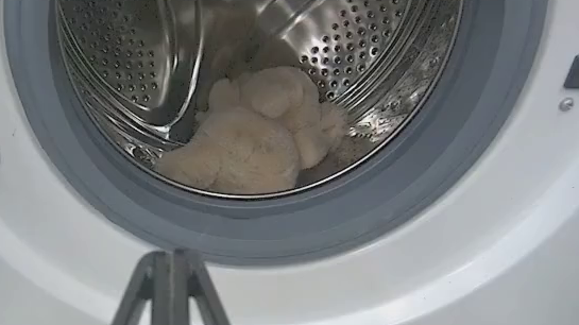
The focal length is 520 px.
(1) From the camera, how far is the spot at pixel (47, 117)? No need to be exact. Spell it out.
Solution: thirty-four centimetres
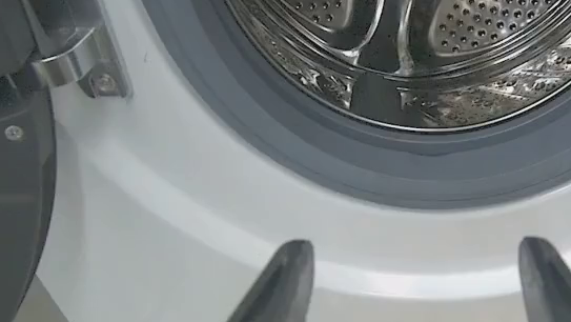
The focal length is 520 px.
(2) From the camera, how far is the spot at pixel (482, 230)? No need to be exact. Spell it out.
Solution: thirty-seven centimetres
